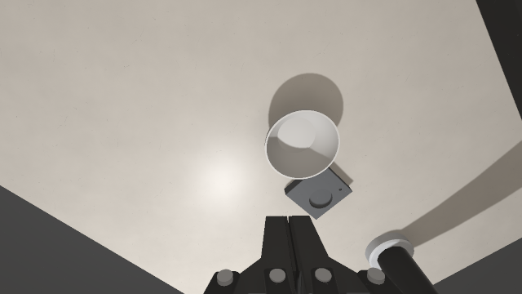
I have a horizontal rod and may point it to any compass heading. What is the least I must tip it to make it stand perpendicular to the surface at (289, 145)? 90 deg
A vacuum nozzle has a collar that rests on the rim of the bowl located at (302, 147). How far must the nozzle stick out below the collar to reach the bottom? 4 cm
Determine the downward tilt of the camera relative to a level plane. 65 deg
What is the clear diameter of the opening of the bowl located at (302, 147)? 10 cm
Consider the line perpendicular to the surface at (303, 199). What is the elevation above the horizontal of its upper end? 90 deg
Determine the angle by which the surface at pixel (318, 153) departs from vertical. 33 deg
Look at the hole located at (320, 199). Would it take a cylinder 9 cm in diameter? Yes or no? no
